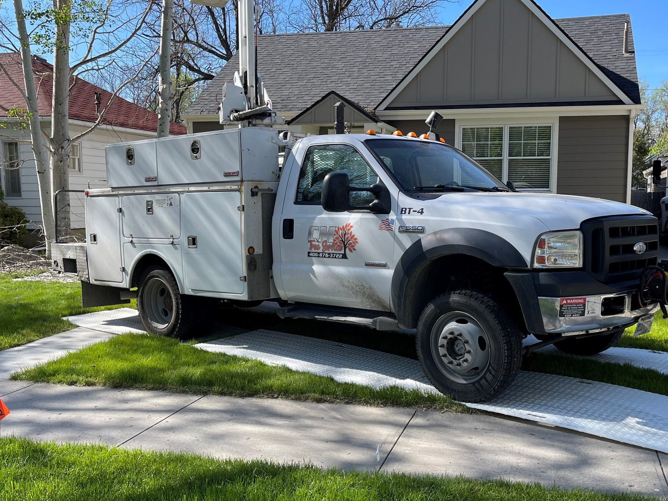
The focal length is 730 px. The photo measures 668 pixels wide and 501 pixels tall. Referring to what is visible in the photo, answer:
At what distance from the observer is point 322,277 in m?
6.50

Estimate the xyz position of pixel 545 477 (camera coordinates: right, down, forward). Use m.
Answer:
(1.25, 1.34, 4.16)

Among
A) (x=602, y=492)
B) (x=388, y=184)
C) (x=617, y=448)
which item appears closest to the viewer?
(x=602, y=492)

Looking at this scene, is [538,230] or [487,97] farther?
[487,97]

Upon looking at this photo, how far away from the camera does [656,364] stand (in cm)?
655

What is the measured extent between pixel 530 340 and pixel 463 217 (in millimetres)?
2232

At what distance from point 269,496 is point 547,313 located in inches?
93.2

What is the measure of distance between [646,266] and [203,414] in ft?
12.1

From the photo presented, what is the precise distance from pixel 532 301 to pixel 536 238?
452 mm

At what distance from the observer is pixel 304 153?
6.86 meters

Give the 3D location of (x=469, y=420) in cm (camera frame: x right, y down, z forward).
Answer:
(99, 124, 521)

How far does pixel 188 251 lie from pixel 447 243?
3.05 m

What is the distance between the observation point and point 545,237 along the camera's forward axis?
510 cm

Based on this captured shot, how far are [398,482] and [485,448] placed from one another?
0.94m

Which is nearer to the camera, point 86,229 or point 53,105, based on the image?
point 86,229

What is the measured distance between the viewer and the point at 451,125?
1714 centimetres

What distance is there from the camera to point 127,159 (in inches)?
313

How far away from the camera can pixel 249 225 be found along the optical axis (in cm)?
687

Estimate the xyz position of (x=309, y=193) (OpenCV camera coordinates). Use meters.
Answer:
(-0.22, -0.52, 6.73)

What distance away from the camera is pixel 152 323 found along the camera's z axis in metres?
8.05

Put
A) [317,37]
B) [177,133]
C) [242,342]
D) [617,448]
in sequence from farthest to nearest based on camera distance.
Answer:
1. [177,133]
2. [317,37]
3. [242,342]
4. [617,448]

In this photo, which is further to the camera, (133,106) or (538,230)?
(133,106)

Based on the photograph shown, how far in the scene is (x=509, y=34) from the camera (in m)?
16.3
